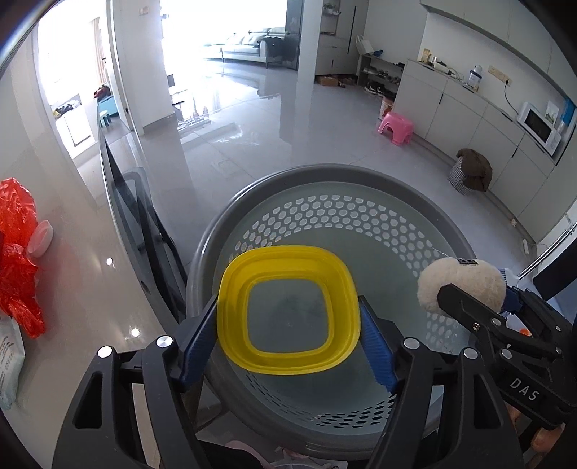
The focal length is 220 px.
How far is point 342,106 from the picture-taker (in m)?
2.164

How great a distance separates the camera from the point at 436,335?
0.181m

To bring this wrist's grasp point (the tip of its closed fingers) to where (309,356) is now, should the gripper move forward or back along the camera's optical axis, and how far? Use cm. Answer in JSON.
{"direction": "back", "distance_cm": 2.8}

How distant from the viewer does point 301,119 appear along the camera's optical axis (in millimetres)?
1847

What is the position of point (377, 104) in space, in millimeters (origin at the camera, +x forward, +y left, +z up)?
(2401, -1199, 1867)

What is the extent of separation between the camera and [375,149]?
1.624m

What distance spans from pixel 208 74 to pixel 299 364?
15.182 ft

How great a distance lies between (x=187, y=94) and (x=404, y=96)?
2.722 meters

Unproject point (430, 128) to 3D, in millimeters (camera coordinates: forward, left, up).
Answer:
(1604, -1370, 1092)

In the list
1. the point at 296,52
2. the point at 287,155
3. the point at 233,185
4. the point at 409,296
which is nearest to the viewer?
the point at 409,296

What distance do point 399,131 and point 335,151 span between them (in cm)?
75.5

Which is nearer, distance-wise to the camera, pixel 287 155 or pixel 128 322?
pixel 128 322

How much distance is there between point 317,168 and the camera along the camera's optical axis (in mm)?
215

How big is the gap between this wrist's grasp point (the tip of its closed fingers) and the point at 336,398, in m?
0.130

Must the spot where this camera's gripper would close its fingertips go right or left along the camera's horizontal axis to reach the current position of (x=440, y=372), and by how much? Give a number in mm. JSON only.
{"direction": "right", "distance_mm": 56}

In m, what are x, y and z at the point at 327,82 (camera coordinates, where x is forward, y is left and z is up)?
(2.655, -0.589, 2.384)

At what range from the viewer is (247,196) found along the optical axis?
191mm

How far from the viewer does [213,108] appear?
1993 mm

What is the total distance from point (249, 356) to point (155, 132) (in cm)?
232.6

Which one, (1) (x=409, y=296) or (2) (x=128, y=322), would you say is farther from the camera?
(1) (x=409, y=296)

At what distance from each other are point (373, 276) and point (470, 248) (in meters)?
0.128

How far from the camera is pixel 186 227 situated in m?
1.065

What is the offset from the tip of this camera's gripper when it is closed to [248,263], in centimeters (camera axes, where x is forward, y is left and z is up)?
(-0.9, 2.2, 2.2)

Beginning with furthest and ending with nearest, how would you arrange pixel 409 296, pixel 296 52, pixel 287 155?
pixel 296 52 > pixel 287 155 > pixel 409 296

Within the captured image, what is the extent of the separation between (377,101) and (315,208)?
3235 millimetres

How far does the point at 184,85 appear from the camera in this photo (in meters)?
2.626

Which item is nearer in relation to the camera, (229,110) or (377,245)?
(377,245)
